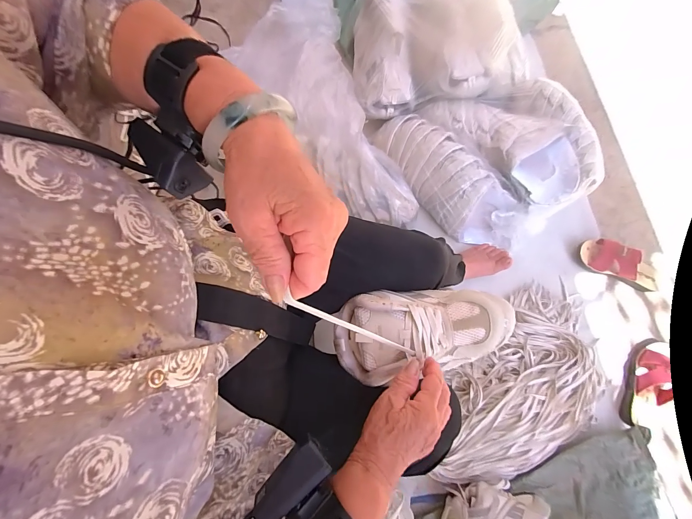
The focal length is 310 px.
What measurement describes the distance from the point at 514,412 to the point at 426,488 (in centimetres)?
26.9

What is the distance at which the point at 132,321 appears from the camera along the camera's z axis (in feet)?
0.531

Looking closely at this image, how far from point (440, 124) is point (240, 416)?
742 millimetres

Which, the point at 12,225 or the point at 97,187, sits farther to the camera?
the point at 97,187

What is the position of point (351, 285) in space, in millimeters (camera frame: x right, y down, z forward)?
(7, 33, 404)

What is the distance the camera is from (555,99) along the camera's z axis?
31.20 inches

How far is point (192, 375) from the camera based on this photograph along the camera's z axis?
19.1cm

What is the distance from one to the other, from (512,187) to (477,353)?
1.662 feet

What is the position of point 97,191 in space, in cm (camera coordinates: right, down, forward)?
(-13.3, -3.7, 16.9)

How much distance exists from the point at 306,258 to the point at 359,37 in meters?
0.925

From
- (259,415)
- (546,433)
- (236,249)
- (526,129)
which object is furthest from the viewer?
(526,129)

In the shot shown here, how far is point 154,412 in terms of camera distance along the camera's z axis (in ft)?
0.569

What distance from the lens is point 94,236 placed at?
165mm

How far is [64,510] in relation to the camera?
13.9 cm

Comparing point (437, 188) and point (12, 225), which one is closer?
point (12, 225)

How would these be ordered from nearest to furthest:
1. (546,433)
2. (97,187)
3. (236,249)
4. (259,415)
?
(97,187) < (259,415) < (236,249) < (546,433)

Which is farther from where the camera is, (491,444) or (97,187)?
(491,444)

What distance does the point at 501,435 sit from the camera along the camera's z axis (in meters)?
0.675

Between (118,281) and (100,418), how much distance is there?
0.222 feet

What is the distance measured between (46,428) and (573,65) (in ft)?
4.763

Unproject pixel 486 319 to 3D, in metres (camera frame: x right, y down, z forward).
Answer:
(0.174, 0.075, 0.390)

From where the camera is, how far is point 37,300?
5.18 inches

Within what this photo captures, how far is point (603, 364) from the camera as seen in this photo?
2.664ft
